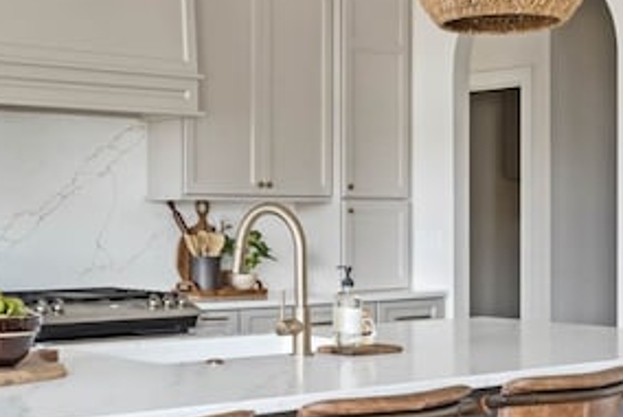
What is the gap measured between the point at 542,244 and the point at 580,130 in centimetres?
66

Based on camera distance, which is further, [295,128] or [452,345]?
[295,128]

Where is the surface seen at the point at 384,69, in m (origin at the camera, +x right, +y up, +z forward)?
(0.36, 0.69, 6.31)

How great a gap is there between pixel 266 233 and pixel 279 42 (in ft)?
3.03

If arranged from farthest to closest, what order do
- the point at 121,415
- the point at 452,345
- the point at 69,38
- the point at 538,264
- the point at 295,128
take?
the point at 538,264 → the point at 295,128 → the point at 69,38 → the point at 452,345 → the point at 121,415

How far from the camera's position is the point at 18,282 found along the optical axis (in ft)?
17.3

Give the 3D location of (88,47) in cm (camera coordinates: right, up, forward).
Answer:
(-90, 65, 506)

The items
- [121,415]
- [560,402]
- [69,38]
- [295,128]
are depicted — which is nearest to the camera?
[121,415]

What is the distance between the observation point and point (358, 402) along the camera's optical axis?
2.46 meters

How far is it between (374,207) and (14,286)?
1.89 m

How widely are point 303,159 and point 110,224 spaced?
0.98 meters

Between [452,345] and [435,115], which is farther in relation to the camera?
[435,115]

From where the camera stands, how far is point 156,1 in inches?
209

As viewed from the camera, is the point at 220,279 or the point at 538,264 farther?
the point at 538,264

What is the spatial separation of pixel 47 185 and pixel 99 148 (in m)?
0.33

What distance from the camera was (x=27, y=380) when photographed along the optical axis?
2574 mm

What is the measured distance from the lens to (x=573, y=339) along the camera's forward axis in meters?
3.66

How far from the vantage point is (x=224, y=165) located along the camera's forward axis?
5655mm

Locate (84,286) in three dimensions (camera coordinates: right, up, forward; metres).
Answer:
(-1.00, -0.34, 5.53)

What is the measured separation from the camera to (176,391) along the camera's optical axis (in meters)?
2.49

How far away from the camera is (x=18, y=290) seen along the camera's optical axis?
526 centimetres

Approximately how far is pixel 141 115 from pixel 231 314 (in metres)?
0.94

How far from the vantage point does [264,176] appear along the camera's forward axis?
5792 mm
